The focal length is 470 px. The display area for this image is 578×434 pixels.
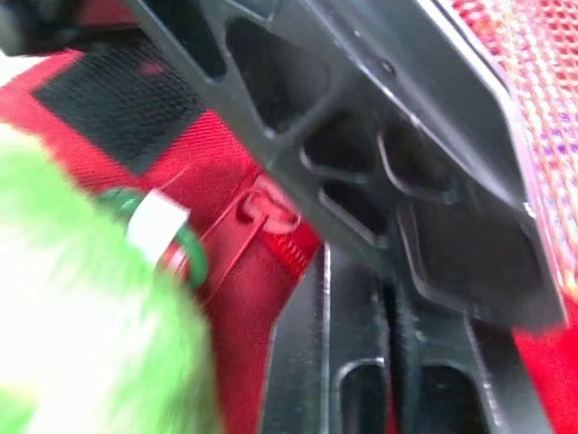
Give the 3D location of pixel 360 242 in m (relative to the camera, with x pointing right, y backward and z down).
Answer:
(0.010, -0.067, 0.004)

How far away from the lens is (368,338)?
61 millimetres

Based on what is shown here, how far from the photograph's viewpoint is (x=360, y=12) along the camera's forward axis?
56 mm

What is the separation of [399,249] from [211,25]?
0.130ft

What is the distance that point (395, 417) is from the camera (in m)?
0.067

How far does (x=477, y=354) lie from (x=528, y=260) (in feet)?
0.046

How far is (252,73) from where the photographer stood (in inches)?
2.47

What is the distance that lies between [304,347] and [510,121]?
3.9 cm

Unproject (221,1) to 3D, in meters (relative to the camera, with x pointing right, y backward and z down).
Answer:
(-0.009, -0.059, -0.028)

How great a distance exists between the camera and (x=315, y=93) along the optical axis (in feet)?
0.202

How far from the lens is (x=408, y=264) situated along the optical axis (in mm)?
65

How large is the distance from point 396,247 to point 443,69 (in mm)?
25

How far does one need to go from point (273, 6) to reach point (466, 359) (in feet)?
0.168

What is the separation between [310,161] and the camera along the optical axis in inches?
2.54

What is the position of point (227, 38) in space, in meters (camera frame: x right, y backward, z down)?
(-0.008, -0.061, -0.023)

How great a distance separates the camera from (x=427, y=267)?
0.064 m

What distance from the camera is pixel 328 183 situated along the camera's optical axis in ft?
0.213

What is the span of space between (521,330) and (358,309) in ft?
0.074
